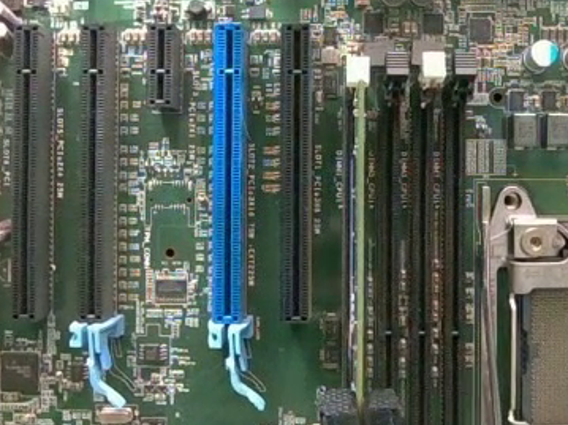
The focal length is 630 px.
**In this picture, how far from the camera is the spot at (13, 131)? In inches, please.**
approximately 7.7 inches

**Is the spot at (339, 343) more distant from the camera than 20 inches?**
no

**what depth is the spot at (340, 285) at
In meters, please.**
approximately 0.197 meters

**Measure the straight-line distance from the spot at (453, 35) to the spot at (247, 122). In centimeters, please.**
approximately 7.1 centimeters

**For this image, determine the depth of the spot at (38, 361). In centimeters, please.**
approximately 20.5 centimeters

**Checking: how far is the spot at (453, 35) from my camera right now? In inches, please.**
approximately 7.5 inches

